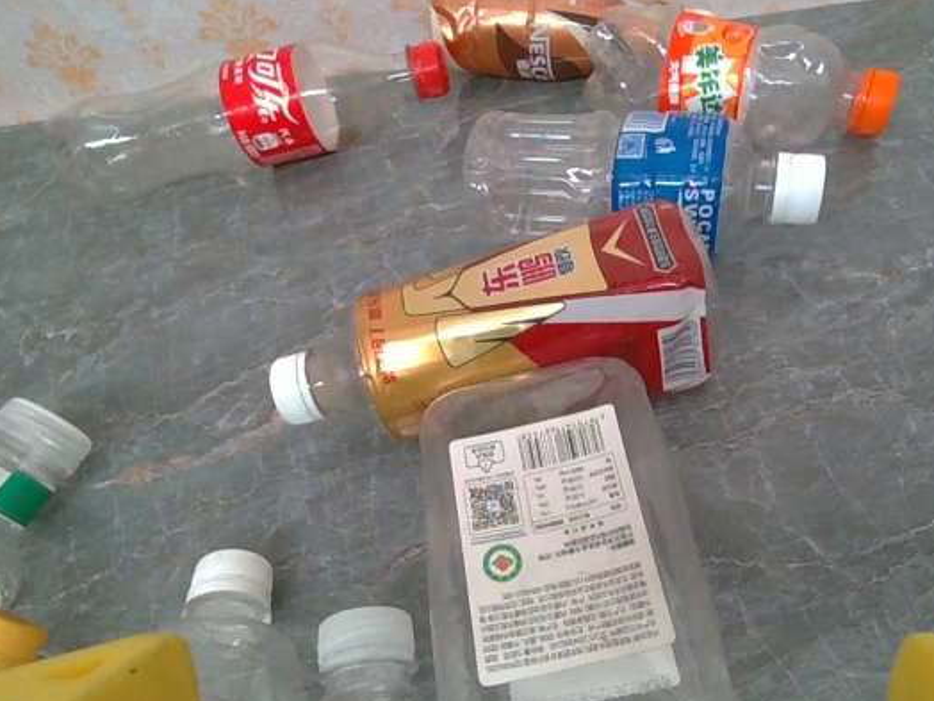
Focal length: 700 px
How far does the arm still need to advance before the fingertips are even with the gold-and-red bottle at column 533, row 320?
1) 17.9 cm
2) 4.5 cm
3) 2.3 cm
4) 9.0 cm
1)
